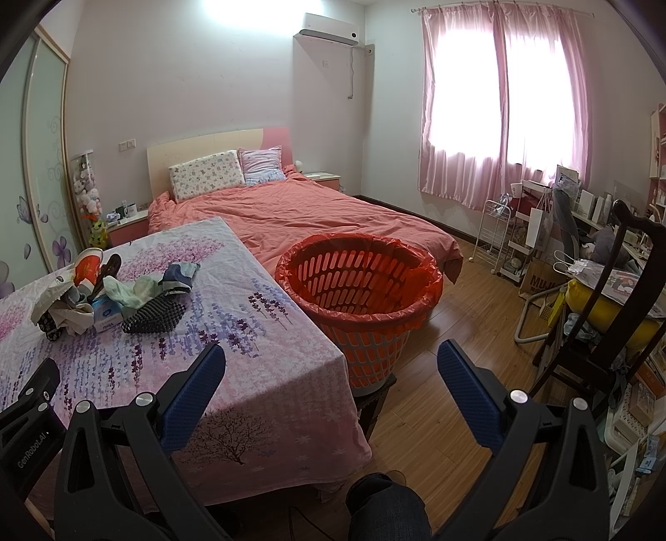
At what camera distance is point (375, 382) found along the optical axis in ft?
1.524

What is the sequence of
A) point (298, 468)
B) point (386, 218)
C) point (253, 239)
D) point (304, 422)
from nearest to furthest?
point (304, 422) < point (298, 468) < point (253, 239) < point (386, 218)

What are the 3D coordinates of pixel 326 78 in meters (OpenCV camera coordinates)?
(-0.087, -2.287, 2.420)

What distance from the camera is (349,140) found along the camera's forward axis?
9.886 feet

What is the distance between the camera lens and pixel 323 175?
2755 mm

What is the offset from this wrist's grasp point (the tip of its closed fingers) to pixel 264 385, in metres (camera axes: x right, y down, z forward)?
(-0.067, 0.073, 0.094)

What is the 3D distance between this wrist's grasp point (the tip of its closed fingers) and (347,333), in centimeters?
21.6

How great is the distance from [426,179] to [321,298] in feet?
8.040

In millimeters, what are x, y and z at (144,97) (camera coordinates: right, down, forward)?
(-1716, -1578, 1441)

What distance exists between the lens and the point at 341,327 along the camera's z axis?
0.332 m

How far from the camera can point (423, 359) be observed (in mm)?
1137

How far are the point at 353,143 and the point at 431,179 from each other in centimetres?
119.5

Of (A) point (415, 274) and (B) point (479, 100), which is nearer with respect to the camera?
(A) point (415, 274)

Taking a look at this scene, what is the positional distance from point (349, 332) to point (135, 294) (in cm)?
34.6

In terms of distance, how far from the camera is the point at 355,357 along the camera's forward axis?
37.8 cm

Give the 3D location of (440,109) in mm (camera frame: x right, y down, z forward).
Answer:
(1100, -1663, 2093)

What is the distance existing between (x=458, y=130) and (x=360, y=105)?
4.689 ft

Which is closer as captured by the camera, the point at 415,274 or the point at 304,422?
the point at 304,422

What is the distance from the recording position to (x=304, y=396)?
0.800ft

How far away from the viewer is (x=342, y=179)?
3.222 metres

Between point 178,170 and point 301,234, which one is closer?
point 301,234

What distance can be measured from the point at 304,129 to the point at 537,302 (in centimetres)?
284.0

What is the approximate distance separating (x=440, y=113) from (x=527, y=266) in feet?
5.616

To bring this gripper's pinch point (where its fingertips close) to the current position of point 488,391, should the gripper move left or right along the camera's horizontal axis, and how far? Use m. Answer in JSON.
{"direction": "right", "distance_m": 0.051}

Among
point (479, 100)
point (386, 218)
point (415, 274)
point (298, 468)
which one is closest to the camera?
point (298, 468)

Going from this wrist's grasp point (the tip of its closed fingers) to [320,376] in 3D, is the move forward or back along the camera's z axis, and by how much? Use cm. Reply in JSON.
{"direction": "forward", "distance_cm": 11.9}

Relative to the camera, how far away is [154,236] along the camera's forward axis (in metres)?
0.555
